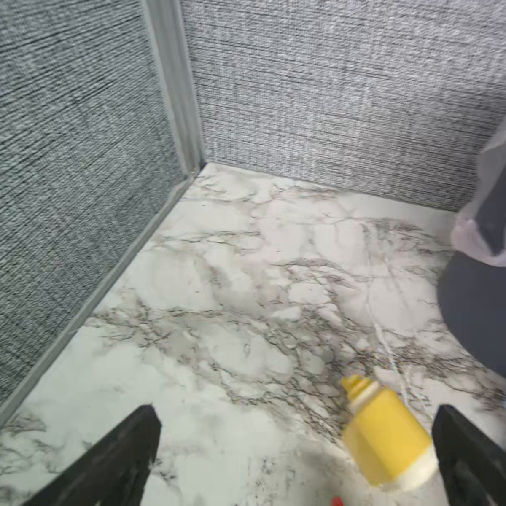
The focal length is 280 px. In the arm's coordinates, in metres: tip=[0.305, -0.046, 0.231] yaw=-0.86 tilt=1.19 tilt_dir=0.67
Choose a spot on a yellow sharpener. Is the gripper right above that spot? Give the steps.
Yellow sharpener: at (387, 438)
Where the gripper would land: (271, 483)
Error right in the image ≈ 0.086 m
Error up in the image ≈ 0.020 m
Image right, in the arm's axes = (cos(yaw), sin(yaw)) = (cos(-0.86), sin(-0.86)) = (0.652, -0.758)
Image up, in the arm's axes = (-sin(yaw), cos(yaw)) = (0.758, 0.652)
Move = error right · image right + error up · image up = 0.086 · (0.652, -0.758) + 0.020 · (0.758, 0.652) = (0.071, -0.052) m
Target = tip + move = (0.305, -0.046) + (0.071, -0.052) = (0.376, -0.098) m
Distance to move = √(0.071² + (-0.052)²) = 0.088 m
Lined up (within 0.02 m)? 0.088 ≥ 0.02, so no
